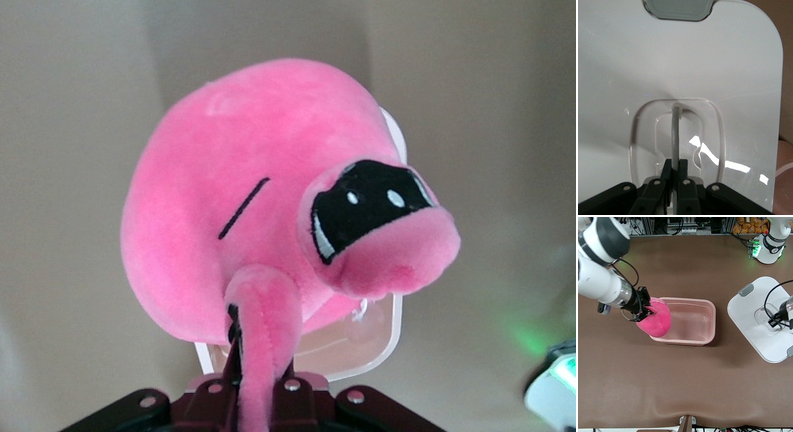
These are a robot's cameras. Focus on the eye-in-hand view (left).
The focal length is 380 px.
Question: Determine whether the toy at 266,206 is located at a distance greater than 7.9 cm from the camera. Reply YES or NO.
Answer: YES

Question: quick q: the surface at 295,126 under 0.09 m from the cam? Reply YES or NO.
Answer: NO

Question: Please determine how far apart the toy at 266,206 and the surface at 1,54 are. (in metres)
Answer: 0.400 m

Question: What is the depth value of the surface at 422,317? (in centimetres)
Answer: 64.5 cm

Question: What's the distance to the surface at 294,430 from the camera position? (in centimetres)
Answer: 9.0 cm

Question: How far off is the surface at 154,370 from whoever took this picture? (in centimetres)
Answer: 57.8 cm

